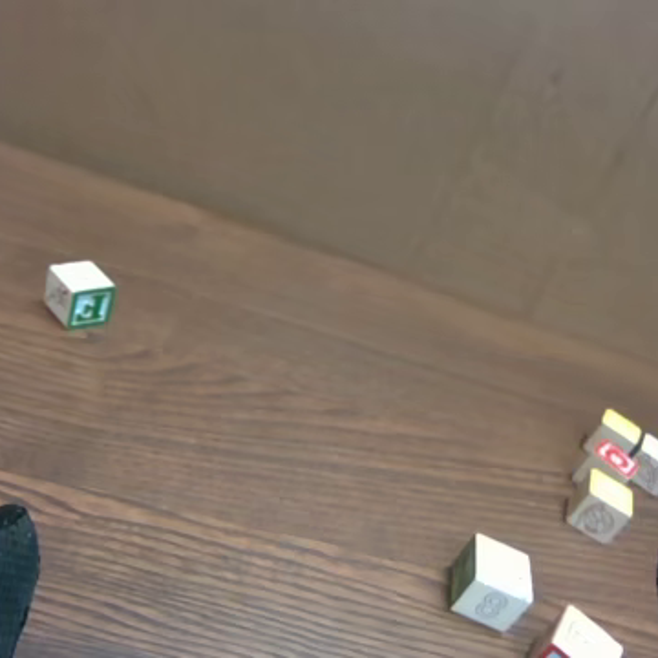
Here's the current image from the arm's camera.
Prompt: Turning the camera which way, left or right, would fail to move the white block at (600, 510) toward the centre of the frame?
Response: left

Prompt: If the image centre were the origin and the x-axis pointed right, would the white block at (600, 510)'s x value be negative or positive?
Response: positive

